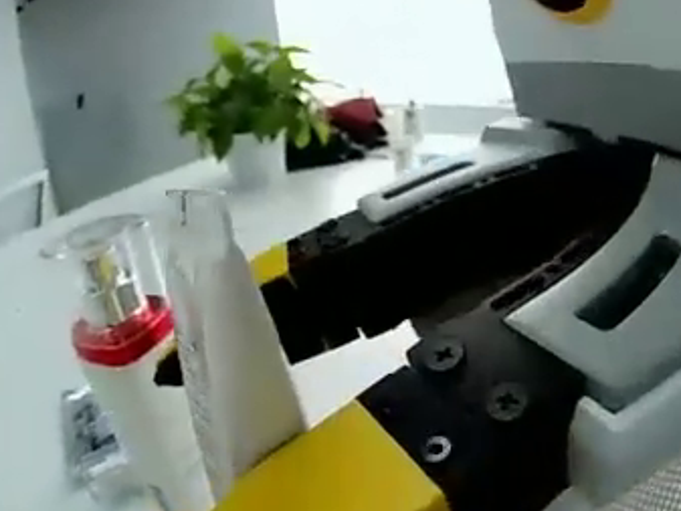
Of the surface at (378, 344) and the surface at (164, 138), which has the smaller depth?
surface at (378, 344)
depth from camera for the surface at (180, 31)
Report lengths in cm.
229
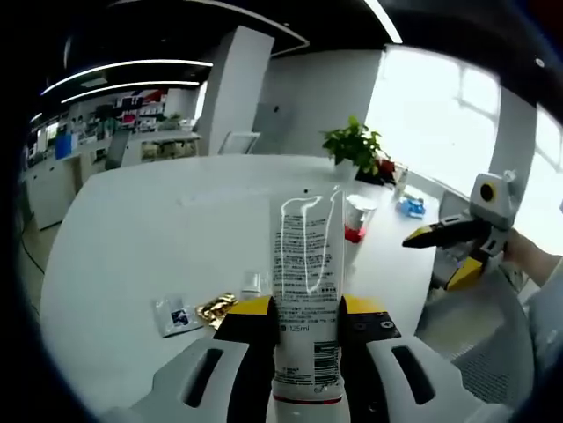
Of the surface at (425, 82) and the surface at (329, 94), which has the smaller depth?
surface at (425, 82)
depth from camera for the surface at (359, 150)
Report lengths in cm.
92
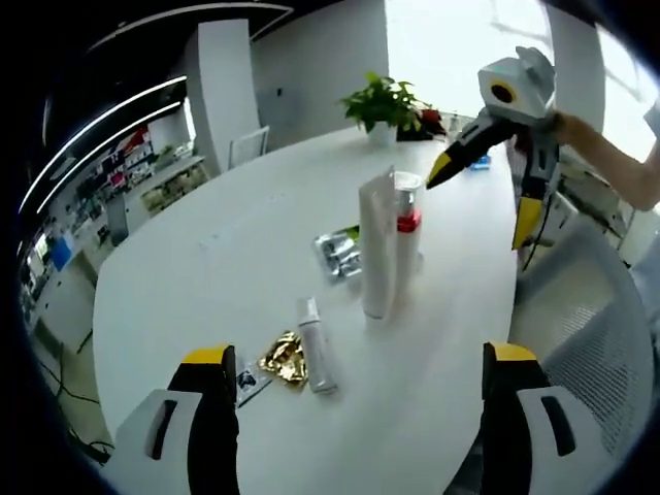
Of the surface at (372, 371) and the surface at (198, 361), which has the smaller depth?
surface at (198, 361)
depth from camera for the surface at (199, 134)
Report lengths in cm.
184
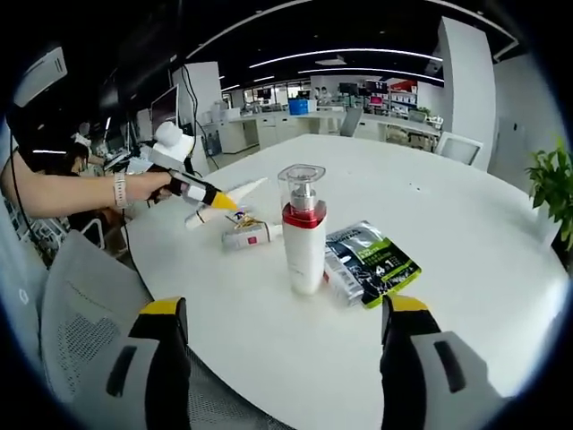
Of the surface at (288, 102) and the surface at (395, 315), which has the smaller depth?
surface at (395, 315)
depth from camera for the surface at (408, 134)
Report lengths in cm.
308
